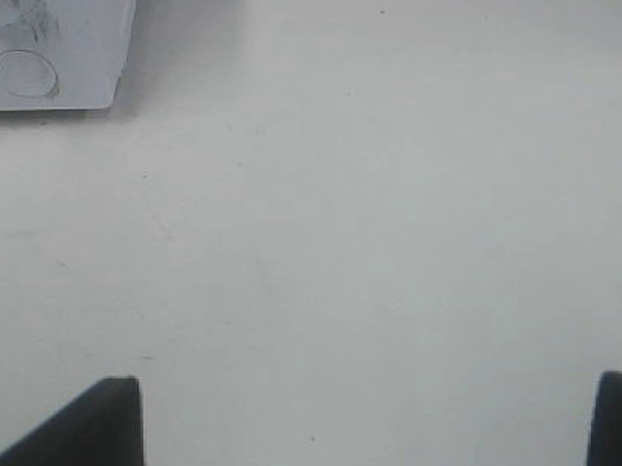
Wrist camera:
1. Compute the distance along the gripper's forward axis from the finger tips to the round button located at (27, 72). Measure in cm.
Approximately 37.9 cm
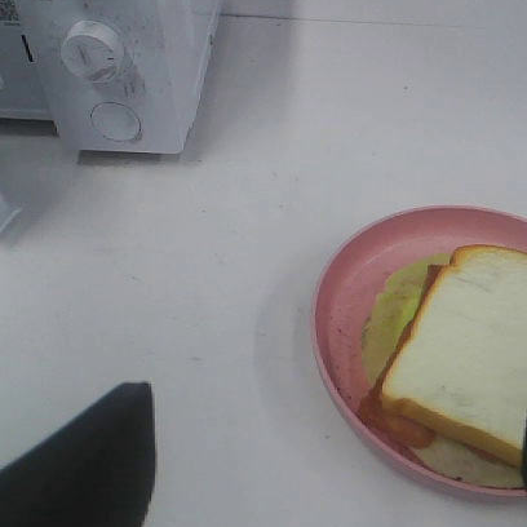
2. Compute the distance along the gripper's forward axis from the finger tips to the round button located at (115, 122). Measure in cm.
Approximately 39.3 cm
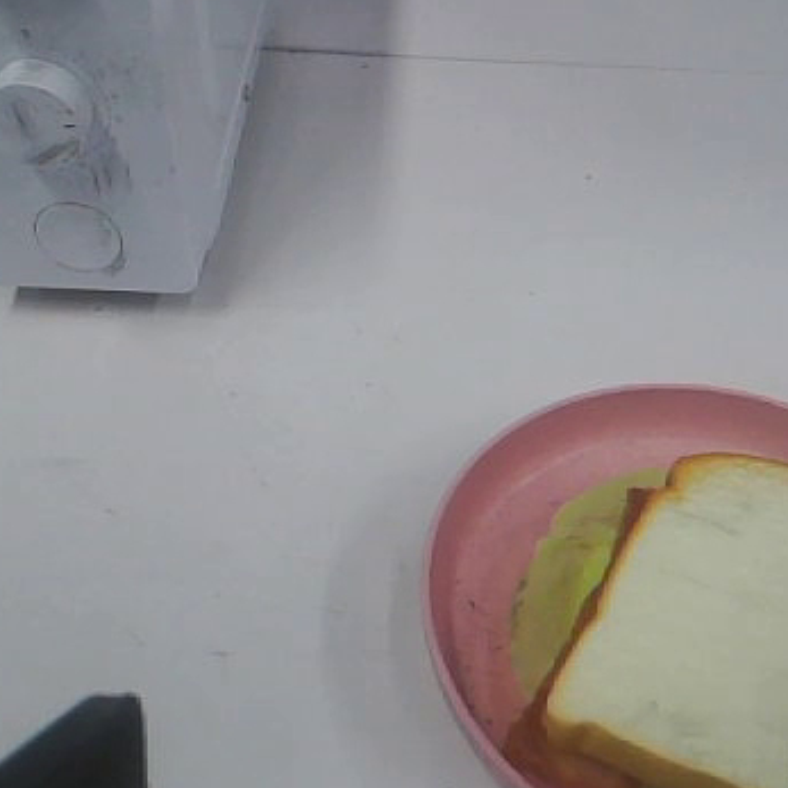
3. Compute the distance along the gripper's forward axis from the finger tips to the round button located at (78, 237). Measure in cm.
Approximately 39.3 cm
